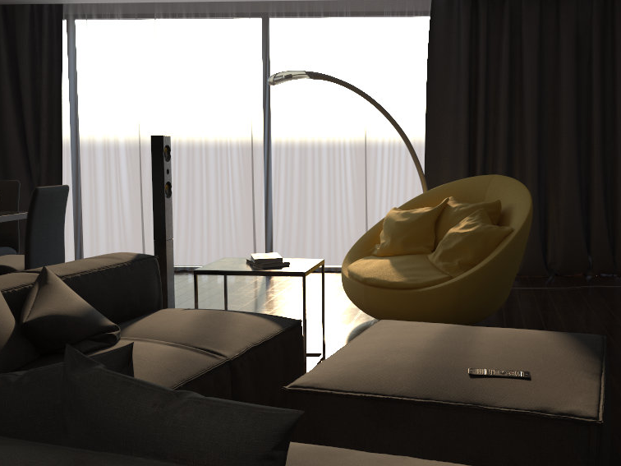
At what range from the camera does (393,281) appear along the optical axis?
4473 millimetres

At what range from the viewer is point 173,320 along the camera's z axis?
3271 mm

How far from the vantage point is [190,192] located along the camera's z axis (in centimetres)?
717

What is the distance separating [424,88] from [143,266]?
3945mm

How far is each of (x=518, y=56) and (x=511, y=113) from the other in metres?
0.51

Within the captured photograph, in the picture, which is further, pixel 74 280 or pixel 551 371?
pixel 74 280

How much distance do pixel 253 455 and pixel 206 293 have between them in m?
4.92

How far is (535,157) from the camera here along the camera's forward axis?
20.7ft

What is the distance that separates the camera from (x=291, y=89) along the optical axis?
6902 mm

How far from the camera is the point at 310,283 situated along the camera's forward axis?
649 centimetres

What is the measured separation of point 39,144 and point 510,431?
612 cm

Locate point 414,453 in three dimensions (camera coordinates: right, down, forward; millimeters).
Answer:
(332, 702, 2316)

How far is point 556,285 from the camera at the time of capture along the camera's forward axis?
6.14m

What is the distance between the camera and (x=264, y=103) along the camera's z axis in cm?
702

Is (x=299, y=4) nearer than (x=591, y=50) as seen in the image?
No

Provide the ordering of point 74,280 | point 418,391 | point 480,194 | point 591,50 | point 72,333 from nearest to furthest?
point 418,391
point 72,333
point 74,280
point 480,194
point 591,50

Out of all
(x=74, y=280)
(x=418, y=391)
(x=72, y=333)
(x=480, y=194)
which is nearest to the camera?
(x=418, y=391)

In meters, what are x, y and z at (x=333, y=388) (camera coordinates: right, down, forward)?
(0.08, 0.52, 2.46)

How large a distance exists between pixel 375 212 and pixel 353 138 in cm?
74

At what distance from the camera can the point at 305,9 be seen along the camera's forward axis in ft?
22.3

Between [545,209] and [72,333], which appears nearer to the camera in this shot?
[72,333]

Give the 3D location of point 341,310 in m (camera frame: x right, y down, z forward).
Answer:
(0.23, 0.57, 5.40)

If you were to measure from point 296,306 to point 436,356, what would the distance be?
3.00 metres
